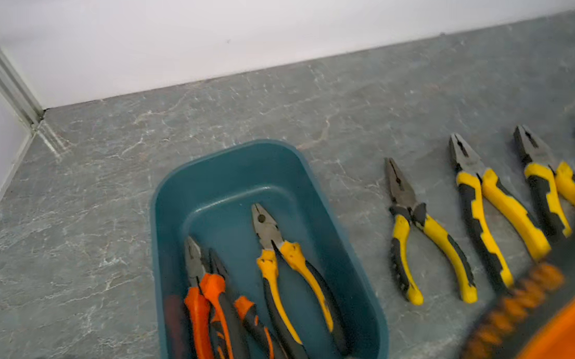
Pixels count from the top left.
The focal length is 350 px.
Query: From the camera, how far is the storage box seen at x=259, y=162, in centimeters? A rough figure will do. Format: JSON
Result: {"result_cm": 40}
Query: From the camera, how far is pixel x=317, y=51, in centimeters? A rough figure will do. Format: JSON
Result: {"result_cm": 60}
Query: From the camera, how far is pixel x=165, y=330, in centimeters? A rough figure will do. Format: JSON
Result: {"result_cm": 26}
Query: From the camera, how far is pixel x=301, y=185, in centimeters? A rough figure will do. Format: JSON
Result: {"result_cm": 38}
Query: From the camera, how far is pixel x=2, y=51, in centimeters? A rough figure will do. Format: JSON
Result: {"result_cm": 52}
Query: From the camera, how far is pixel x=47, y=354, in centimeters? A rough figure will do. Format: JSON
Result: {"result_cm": 32}
